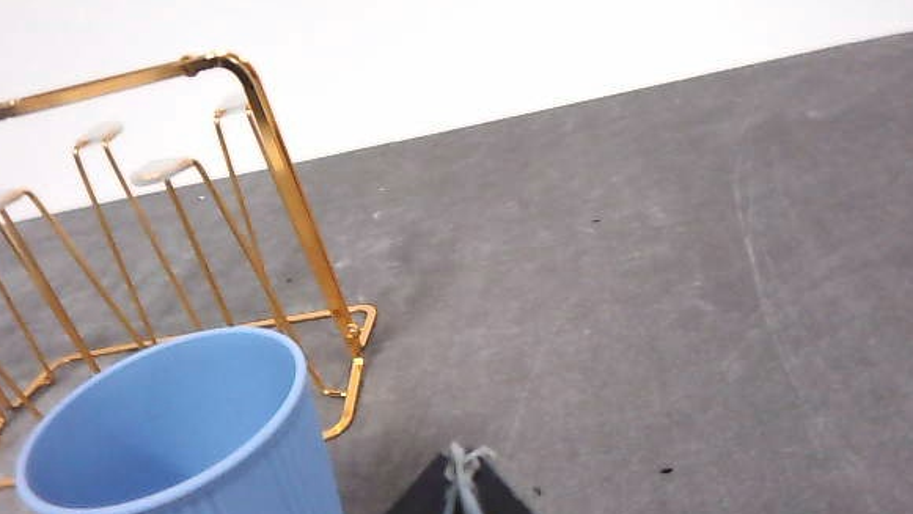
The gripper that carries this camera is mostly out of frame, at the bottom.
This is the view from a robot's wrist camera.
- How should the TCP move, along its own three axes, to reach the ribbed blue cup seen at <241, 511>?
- Left 0.060 m, down 0.041 m, forward 0.055 m.
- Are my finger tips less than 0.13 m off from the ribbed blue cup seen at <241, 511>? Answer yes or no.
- Yes.
